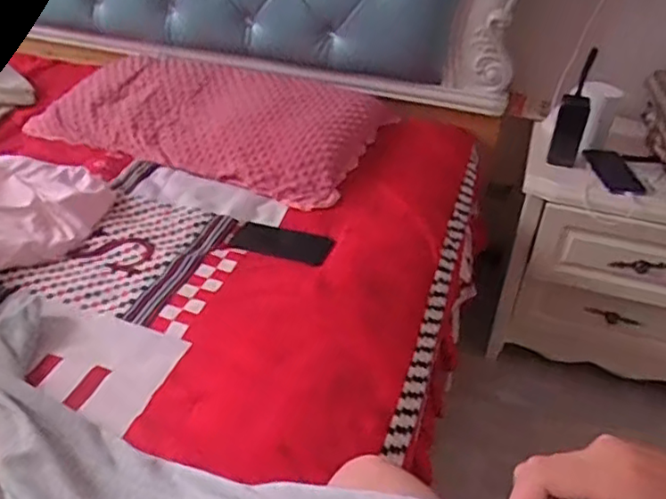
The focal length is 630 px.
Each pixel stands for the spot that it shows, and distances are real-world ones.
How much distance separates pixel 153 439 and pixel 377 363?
0.313 metres

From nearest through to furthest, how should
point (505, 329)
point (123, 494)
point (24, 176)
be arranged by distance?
point (123, 494) < point (24, 176) < point (505, 329)

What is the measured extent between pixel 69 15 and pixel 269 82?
0.582 metres

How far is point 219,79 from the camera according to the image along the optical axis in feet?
4.630

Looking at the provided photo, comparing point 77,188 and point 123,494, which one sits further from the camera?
point 77,188

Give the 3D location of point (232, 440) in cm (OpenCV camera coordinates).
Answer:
(-11.9, 22.7, 75.2)

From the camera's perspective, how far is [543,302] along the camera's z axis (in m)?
1.322

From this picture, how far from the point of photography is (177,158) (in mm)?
1249

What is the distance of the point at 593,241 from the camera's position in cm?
116.9

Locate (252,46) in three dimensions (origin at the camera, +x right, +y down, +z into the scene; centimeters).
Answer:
(-18.9, -47.7, 149.3)

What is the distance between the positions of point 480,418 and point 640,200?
60.1 cm

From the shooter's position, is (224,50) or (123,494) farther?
(224,50)

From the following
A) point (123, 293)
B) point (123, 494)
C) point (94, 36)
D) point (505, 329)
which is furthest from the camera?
point (94, 36)

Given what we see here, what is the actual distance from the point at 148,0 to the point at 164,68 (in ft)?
0.650

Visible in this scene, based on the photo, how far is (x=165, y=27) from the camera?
154.4 centimetres

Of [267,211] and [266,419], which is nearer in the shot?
[266,419]

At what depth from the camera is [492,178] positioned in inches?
57.63

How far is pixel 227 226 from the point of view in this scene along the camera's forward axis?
1098mm

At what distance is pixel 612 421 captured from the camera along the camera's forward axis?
139.2cm

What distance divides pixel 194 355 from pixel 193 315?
3.13 inches

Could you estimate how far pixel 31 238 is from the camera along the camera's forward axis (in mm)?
1041

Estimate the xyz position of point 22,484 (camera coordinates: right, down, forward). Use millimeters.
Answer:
(-319, 242, 652)

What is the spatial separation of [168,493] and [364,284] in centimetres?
44.1
